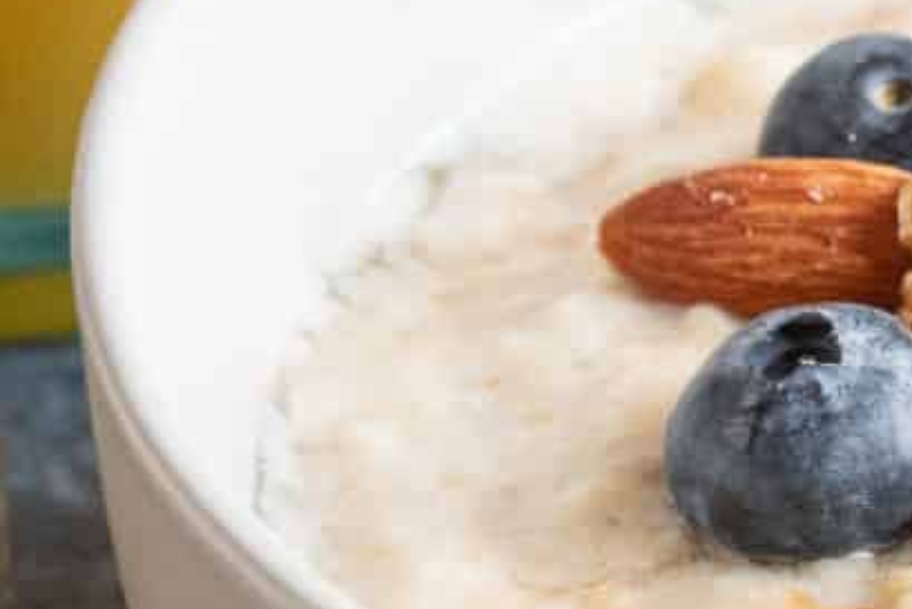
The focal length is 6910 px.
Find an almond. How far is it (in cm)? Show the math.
Position in the image: (763, 237)
Opposite edges: (598, 244), (901, 228)
Apparent size = √((901 - 598)² + (244 - 228)²) = 303 px
Physical size ≈ 2.0 cm
Distance from the camera = focal length × physical size / apparent size = 6910 × 2.0 / 303 = 45.6 cm
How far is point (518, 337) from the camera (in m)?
0.460
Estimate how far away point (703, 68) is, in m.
0.489
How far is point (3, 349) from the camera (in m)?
0.530
